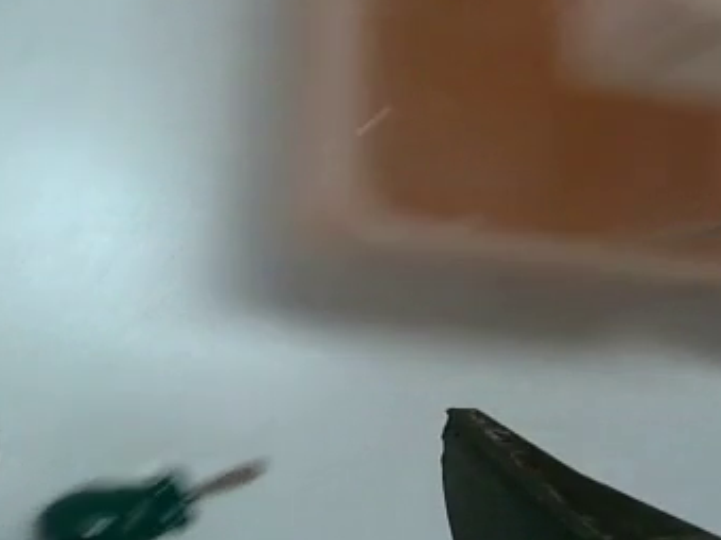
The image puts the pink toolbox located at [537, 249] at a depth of 44.2 centimeters.
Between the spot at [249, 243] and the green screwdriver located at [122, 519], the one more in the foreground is the green screwdriver located at [122, 519].
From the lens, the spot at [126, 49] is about 37.2 centimeters away.
